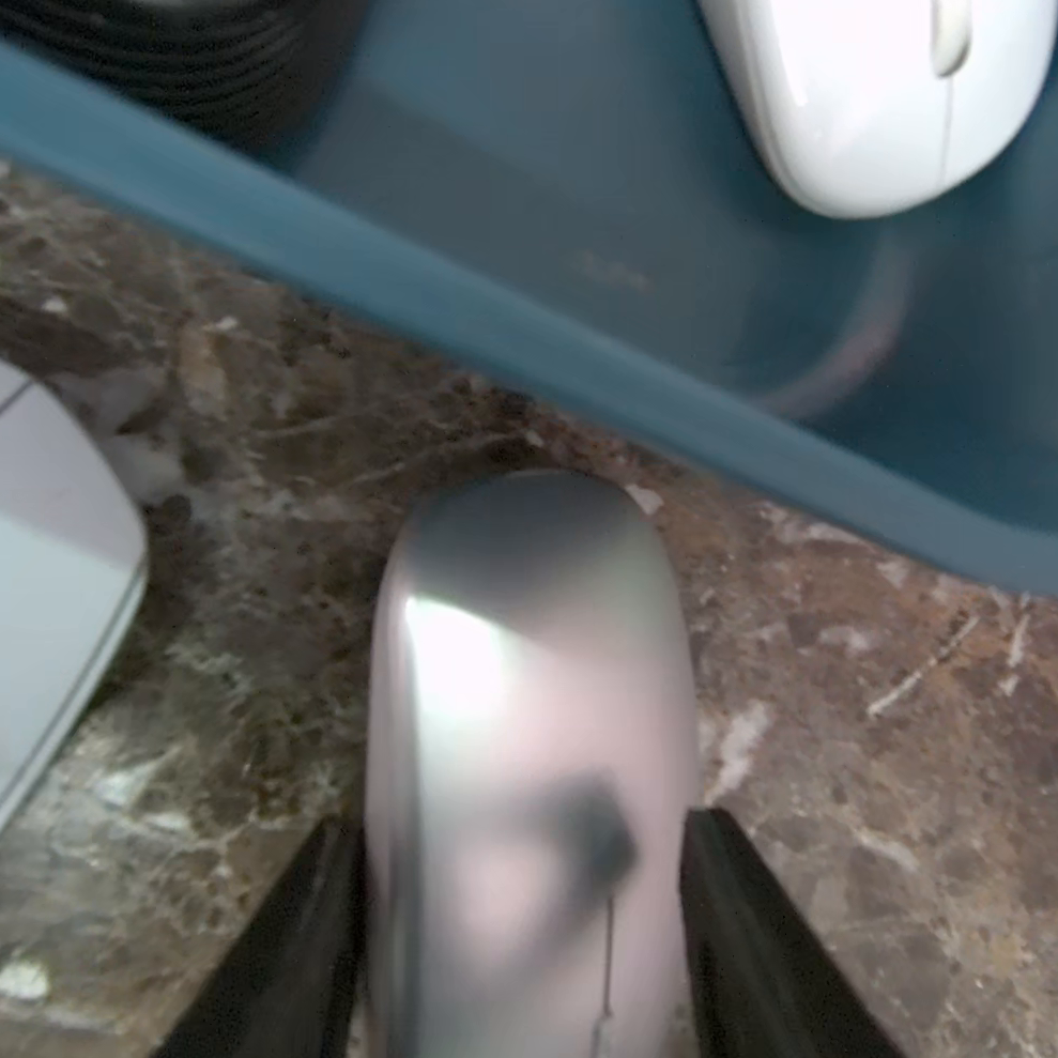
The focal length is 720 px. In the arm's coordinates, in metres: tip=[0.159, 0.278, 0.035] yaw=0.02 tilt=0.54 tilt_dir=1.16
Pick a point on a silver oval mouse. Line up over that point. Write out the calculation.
Silver oval mouse: pixel (535, 772)
Spot straight below the gripper: (520, 858)
Gap right in the picture: about 0.001 m
Gap up in the picture: about 0.011 m
Picture right, in the arm's axes = (cos(yaw), sin(yaw)) = (cos(0.02), sin(0.02)) = (1.000, 0.020)
Picture up, in the arm's axes = (-sin(yaw), cos(yaw)) = (-0.020, 1.000)
Move = gap right * picture right + gap up * picture up = 0.001 * (1.000, 0.020) + 0.011 * (-0.020, 1.000) = (0.001, 0.011) m
Target = tip + move = (0.159, 0.278) + (0.001, 0.011) = (0.160, 0.289) m
Distance to move = sqrt(0.001^2 + 0.011^2) = 0.011 m
Lined up to begin with (within 0.02 m)? 0.011 < 0.02, so yes
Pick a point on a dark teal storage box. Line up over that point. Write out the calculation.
Dark teal storage box: pixel (527, 197)
Spot straight below the gripper: (520, 858)
Gap right in the picture: about 0.006 m
Gap up in the picture: about 0.090 m
Picture right, in the arm's axes = (cos(yaw), sin(yaw)) = (cos(0.02), sin(0.02)) = (1.000, 0.020)
Picture up, in the arm's axes = (-sin(yaw), cos(yaw)) = (-0.020, 1.000)
Move = gap right * picture right + gap up * picture up = 0.006 * (1.000, 0.020) + 0.090 * (-0.020, 1.000) = (0.004, 0.090) m
Target = tip + move = (0.159, 0.278) + (0.004, 0.090) = (0.163, 0.368) m
Distance to move = sqrt(0.004^2 + 0.090^2) = 0.090 m
Lined up to begin with (within 0.02 m)? 0.090 >= 0.02, so no
